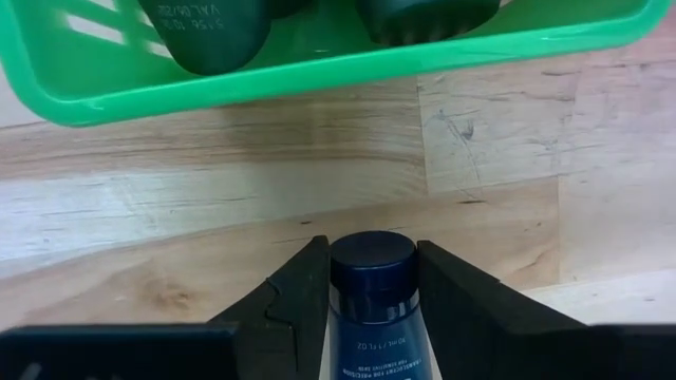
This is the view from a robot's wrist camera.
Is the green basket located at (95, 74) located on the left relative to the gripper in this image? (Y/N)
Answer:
Y
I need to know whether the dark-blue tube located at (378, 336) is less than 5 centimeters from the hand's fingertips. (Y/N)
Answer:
Y
